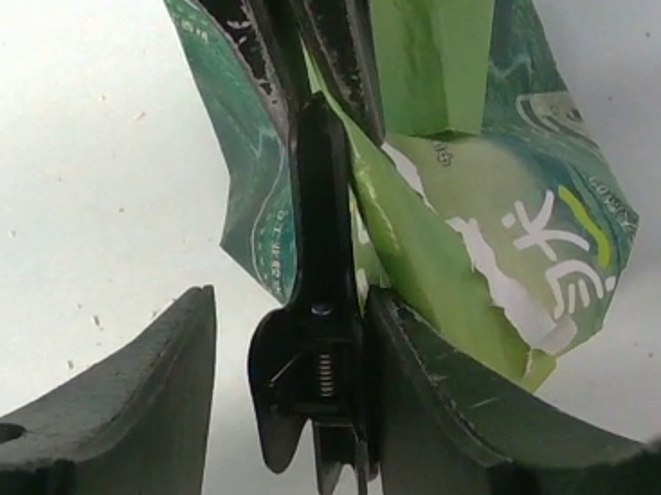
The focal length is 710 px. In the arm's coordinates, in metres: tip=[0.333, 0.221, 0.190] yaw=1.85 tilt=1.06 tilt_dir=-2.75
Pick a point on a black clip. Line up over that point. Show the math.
Black clip: pixel (308, 346)
Going straight down, the gripper lands at: (289, 304)
Gap right in the picture ≈ 0.006 m
Gap up in the picture ≈ -0.009 m
Picture right, in the arm's axes = (cos(yaw), sin(yaw)) = (cos(1.85), sin(1.85)) = (-0.276, 0.961)
Picture up, in the arm's axes = (-sin(yaw), cos(yaw)) = (-0.961, -0.276)
Move = gap right * picture right + gap up * picture up = 0.006 * (-0.276, 0.961) + (-0.009) * (-0.961, -0.276) = (0.007, 0.008) m
Target = tip + move = (0.333, 0.221) + (0.007, 0.008) = (0.340, 0.229) m
Distance to move = sqrt(0.007^2 + 0.008^2) = 0.011 m
Lined up before moving (within 0.02 m)? 0.011 < 0.02, so yes
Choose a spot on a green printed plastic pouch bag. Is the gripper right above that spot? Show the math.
Green printed plastic pouch bag: pixel (496, 220)
Going straight down, the gripper lands at: (289, 304)
Gap right in the picture ≈ 0.046 m
Gap up in the picture ≈ 0.022 m
Picture right, in the arm's axes = (cos(yaw), sin(yaw)) = (cos(1.85), sin(1.85)) = (-0.276, 0.961)
Picture up, in the arm's axes = (-sin(yaw), cos(yaw)) = (-0.961, -0.276)
Move = gap right * picture right + gap up * picture up = 0.046 * (-0.276, 0.961) + 0.022 * (-0.961, -0.276) = (-0.034, 0.038) m
Target = tip + move = (0.333, 0.221) + (-0.034, 0.038) = (0.299, 0.259) m
Distance to move = sqrt((-0.034)^2 + 0.038^2) = 0.051 m
Lined up (within 0.02 m)? 0.051 >= 0.02, so no
